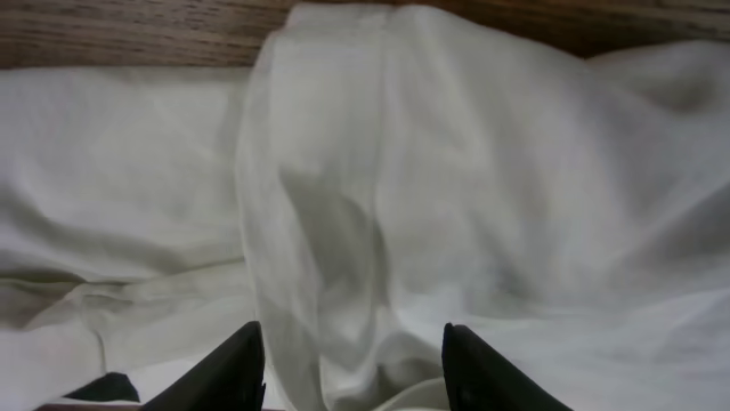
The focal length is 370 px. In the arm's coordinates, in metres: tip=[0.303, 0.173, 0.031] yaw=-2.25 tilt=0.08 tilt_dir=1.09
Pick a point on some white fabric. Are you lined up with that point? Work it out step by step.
White fabric: at (485, 176)
Where the gripper would land: (367, 281)
Error right in the image ≈ 0.032 m
Error up in the image ≈ 0.037 m
Image right, in the arm's axes = (cos(yaw), sin(yaw)) = (cos(-2.25), sin(-2.25)) = (-0.628, -0.778)
Image up, in the arm's axes = (-sin(yaw), cos(yaw)) = (0.778, -0.628)
Move = error right * image right + error up * image up = 0.032 * (-0.628, -0.778) + 0.037 * (0.778, -0.628) = (0.009, -0.048) m
Goal = tip + move = (0.303, 0.173) + (0.009, -0.048) = (0.312, 0.125) m
Distance to move = sqrt(0.009^2 + (-0.048)^2) = 0.049 m
Lined up (within 0.02 m)? 0.049 >= 0.02, so no
